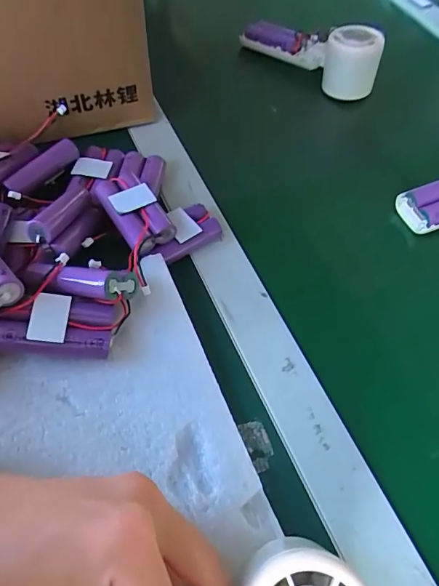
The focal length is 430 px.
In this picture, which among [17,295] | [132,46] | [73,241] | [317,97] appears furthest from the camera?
[317,97]

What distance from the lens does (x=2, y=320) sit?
0.812ft

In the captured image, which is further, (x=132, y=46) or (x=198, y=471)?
(x=132, y=46)

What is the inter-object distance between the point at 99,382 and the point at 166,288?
2.98 inches

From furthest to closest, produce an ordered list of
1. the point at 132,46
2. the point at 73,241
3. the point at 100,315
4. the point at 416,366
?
the point at 416,366 > the point at 132,46 > the point at 73,241 > the point at 100,315

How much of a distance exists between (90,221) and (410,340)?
0.481 metres

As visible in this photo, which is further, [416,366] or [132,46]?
[416,366]

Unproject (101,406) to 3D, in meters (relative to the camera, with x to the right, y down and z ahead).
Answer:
(-0.071, 0.069, 0.257)

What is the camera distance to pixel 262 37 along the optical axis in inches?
19.27

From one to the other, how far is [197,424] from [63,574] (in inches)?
4.37

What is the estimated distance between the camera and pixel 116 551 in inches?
6.21

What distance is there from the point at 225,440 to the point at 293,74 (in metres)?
0.416

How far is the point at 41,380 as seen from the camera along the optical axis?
263 mm

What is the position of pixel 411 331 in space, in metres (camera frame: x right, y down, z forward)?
(0.273, 0.055, 0.604)

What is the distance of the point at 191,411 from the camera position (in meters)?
0.257

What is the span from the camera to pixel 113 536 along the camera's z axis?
0.526 ft

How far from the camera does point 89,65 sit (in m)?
0.435

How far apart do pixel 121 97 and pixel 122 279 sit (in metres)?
0.199

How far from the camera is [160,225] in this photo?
0.303 metres

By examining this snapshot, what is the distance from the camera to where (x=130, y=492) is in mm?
180

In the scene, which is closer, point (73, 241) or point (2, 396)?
point (2, 396)

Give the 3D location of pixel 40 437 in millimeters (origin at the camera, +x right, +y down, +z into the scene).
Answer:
(-103, 83, 245)

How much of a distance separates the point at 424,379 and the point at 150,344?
48.8 centimetres
